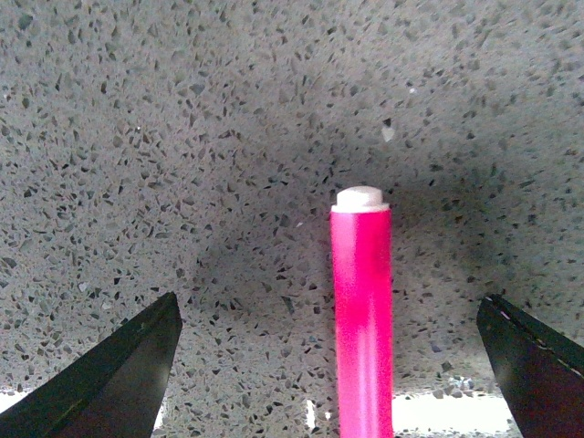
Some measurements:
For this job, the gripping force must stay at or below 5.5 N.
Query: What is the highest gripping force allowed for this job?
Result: 5.5 N
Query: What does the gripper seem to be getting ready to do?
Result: Pick up the pink stick-like object
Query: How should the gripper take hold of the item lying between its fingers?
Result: Close the fingers gently on its two long sides so it doesn't roll or slip.
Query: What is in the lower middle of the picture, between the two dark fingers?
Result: It is a slim, bright pink stick with a white end, which looks like a pen or marker.
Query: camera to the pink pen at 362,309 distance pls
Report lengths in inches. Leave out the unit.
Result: 3.6
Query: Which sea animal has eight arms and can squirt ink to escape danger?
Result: The octopus has eight arms and can squirt ink to escape danger.
